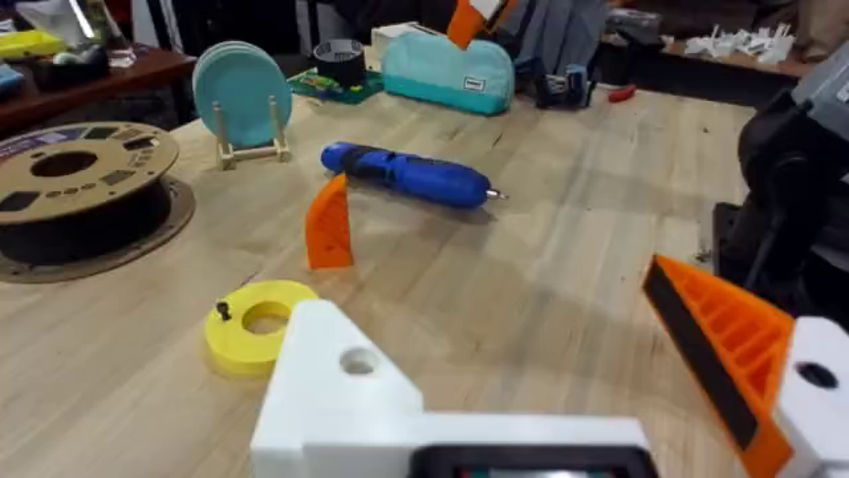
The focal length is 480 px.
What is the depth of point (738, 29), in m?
1.70
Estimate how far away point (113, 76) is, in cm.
117.6
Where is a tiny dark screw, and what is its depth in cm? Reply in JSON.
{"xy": [222, 306], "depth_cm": 36.4}
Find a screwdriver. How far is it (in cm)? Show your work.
Location: (441, 181)
Endpoints: (321, 157), (505, 195)
Size in pixels = sqrt((505 - 321)^2 + (195 - 157)^2) = 188 px
Physical size: about 22.1 cm
Depth = focal length * physical size / size in pixels = 480 * 22.1 / 188 = 56.4 cm
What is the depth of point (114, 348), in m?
0.36
